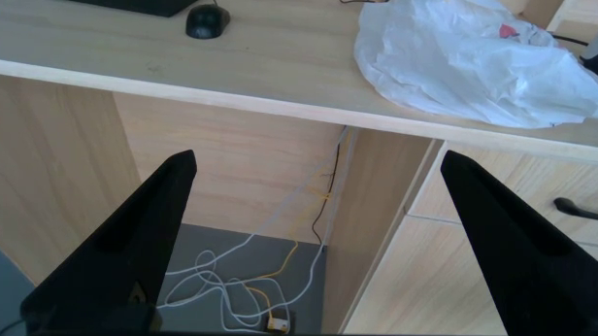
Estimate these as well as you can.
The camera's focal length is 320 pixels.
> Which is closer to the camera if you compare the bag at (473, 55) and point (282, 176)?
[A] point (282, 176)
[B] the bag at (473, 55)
[B] the bag at (473, 55)
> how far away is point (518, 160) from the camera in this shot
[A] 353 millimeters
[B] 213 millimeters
[A] 353 millimeters
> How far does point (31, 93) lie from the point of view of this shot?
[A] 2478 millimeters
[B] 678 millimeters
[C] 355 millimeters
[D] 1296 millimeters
[B] 678 millimeters
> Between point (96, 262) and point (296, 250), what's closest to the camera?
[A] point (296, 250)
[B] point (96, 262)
[B] point (96, 262)
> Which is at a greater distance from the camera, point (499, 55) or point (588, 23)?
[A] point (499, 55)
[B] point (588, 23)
[B] point (588, 23)
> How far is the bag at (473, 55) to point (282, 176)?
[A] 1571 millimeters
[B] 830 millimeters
[B] 830 millimeters
